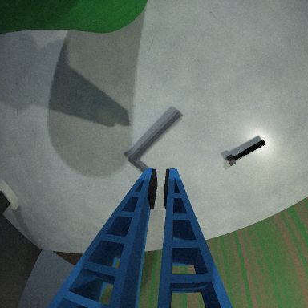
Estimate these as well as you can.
Q: How far is the bolt at (245,152) away from the hex key at (153,139)?
A: 83 mm.
Q: Check whether the distance from the camera to the hex key at (153,139) is below 170 mm.
A: Yes.
Q: Say the depth of pixel (191,13).
A: 79 mm.
Q: What is the distance between the camera and the bolt at (245,152)?
A: 121 mm.
Q: camera to pixel (2,146) distance pls
A: 184 mm.
